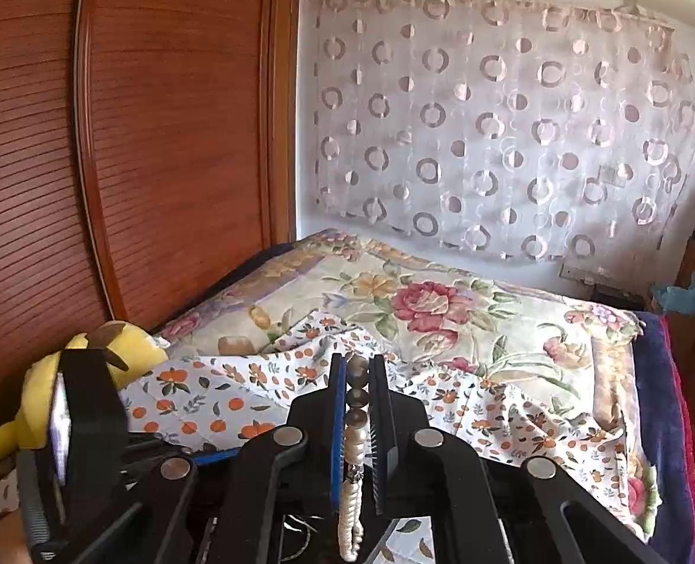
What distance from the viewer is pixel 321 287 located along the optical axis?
120.1 centimetres

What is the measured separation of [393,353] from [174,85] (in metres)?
0.985

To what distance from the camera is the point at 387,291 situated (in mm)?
1233

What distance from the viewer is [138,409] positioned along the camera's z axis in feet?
1.339

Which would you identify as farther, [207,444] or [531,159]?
[531,159]

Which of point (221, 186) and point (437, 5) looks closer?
point (221, 186)

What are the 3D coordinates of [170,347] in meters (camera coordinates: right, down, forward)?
(-0.429, 0.160, 0.794)

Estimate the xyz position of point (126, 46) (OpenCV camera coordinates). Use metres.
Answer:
(-0.573, -0.601, 0.651)

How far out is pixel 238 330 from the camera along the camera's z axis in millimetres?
912

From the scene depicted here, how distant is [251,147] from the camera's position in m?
1.220

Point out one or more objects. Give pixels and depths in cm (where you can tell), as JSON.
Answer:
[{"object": "yellow plush toy", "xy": [38, 394]}, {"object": "pearl bead necklace", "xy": [355, 444]}, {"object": "wooden wardrobe", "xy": [65, 145], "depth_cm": 63.1}, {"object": "bed", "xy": [447, 303], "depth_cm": 116.4}]

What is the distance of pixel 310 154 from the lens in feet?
7.392

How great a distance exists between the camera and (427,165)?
1.950m

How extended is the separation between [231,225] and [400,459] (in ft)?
4.150

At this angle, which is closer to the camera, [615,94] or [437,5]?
[615,94]

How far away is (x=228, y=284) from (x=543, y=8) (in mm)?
1995

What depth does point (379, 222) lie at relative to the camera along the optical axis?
2.240 meters

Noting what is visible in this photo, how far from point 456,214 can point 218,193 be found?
1.365 metres
